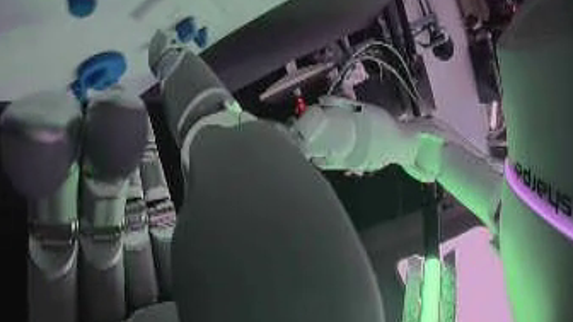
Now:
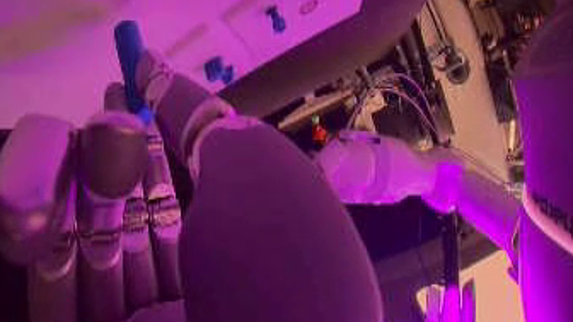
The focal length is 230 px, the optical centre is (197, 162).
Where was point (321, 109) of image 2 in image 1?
[303, 81]
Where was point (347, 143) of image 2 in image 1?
[327, 110]
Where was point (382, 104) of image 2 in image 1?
[364, 76]
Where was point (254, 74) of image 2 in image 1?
[231, 38]
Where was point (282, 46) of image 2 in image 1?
[258, 8]
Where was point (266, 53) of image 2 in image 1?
[242, 15]
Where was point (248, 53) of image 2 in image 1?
[221, 14]
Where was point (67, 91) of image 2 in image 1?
[33, 58]
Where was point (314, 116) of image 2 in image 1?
[296, 88]
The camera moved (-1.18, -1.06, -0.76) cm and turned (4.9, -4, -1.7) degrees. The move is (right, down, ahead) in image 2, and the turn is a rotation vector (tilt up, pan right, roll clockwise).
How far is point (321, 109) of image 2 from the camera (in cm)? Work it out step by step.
Same point in image 1: (303, 81)
Lens distortion: too large to triangulate
Depth by eye ≈ 156.0 cm
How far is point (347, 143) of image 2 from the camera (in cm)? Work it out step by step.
Same point in image 1: (327, 110)
Lens distortion: too large to triangulate
Depth by eye ≈ 35.0 cm
